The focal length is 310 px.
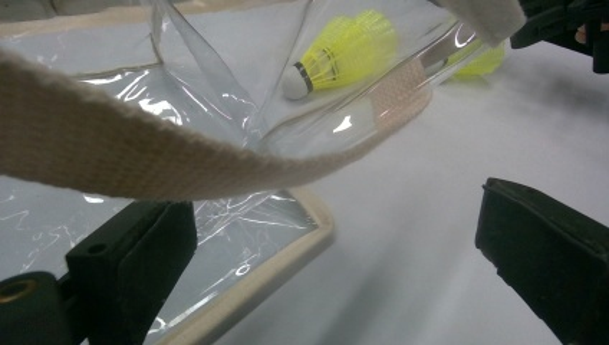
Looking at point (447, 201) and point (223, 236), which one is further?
point (447, 201)

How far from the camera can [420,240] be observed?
0.19 meters

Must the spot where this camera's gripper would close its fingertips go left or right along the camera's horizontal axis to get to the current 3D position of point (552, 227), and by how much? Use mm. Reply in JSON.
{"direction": "right", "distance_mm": 45}

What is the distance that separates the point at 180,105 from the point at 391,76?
0.621 ft

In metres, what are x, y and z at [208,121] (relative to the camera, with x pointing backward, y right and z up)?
(-0.247, -0.076, 0.041)

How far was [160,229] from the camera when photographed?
70 mm

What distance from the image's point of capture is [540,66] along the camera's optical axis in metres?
0.41

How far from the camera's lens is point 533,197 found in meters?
0.08

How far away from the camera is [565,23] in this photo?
319mm

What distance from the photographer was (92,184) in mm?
49

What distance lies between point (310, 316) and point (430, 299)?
0.212 feet

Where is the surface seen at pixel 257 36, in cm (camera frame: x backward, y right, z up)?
(-37.1, -5.6, 16.3)

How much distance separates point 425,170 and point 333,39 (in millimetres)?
138

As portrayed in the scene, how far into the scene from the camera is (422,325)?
0.15 metres

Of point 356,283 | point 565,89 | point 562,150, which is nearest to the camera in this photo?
point 356,283

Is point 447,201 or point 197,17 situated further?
point 197,17

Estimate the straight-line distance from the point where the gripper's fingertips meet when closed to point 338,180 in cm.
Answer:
10.4

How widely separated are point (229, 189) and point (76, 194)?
17.7 centimetres

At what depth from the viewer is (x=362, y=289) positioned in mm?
162

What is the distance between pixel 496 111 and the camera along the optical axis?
1.019 feet

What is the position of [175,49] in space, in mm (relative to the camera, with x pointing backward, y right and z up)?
(-322, -134, 128)

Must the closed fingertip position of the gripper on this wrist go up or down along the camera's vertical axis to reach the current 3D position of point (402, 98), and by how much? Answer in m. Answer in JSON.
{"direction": "up", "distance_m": 0.036}

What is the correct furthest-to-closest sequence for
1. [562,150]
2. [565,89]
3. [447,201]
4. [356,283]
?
[565,89] > [562,150] > [447,201] > [356,283]

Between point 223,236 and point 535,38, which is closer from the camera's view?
point 223,236

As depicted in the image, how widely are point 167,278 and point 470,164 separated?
24.0 centimetres

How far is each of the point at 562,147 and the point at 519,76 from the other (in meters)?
0.14

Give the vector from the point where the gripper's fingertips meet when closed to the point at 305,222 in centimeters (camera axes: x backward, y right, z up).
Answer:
(-6.9, -0.9, -2.1)
